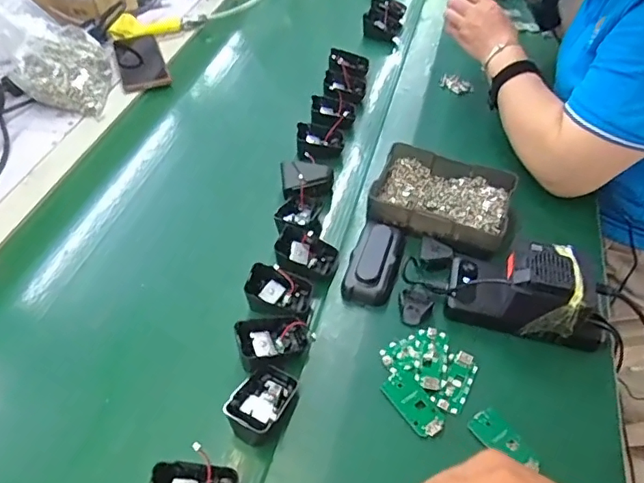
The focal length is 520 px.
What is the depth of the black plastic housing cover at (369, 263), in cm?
57.7
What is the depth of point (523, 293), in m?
0.48
